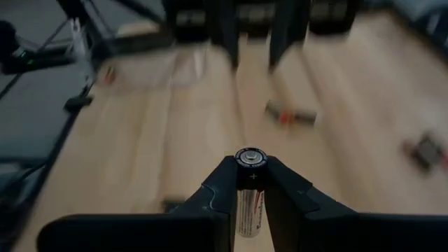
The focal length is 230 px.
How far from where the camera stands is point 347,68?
44.1 centimetres

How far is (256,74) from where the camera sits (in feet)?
1.54

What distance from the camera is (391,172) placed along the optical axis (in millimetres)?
301

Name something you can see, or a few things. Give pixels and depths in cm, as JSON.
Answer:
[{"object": "silvery battery", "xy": [250, 192], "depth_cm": 9.9}]

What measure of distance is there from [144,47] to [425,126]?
603 millimetres

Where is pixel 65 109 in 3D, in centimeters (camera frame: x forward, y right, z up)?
(48.3, -34.4, 3.8)

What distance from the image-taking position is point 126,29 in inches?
24.74

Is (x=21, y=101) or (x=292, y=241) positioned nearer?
(x=292, y=241)

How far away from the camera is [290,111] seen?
38.4cm

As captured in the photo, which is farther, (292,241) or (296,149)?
(296,149)

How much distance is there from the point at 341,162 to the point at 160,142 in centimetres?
28.4

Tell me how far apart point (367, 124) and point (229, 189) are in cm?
35.8

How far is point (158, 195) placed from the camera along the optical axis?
327 mm

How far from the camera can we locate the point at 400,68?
421 mm

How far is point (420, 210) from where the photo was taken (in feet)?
0.88

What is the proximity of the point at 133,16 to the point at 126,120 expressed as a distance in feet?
1.18

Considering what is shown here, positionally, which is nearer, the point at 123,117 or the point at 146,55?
the point at 123,117

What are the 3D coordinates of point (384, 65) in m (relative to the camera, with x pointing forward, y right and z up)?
(0.432, 0.304, 0.117)
